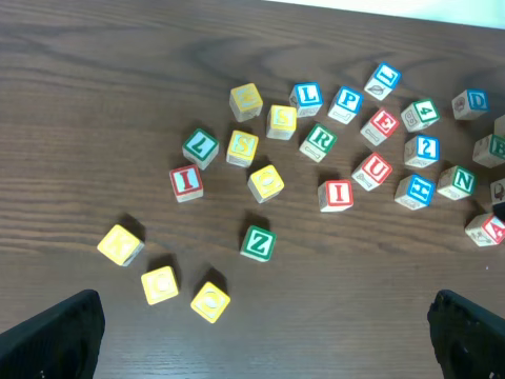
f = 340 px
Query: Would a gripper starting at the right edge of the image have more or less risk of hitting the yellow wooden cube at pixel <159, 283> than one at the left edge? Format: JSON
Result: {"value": "less"}
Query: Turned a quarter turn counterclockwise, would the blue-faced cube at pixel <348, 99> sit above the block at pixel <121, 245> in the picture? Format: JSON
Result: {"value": "yes"}
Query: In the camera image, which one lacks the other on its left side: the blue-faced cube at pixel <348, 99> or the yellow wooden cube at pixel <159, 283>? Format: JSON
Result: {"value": "the yellow wooden cube"}
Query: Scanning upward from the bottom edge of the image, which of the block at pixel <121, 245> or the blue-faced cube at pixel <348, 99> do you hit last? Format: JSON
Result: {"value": "the blue-faced cube"}
